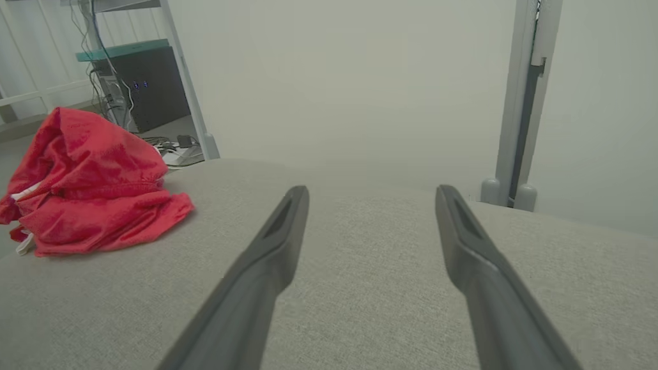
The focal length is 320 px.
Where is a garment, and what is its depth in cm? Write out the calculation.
Position in the image: (89, 199)
Edge pixels: (68, 253), (134, 135)
Size in pixels = √((134 - 68)² + (253 - 135)²) = 135 px
Real size ≈ 16.2 cm
Depth = focal length · real size / size in pixels = 320 · 16.2 / 135 = 38.4 cm
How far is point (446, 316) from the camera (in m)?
0.253
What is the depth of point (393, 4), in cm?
65.0
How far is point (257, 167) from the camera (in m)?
0.569
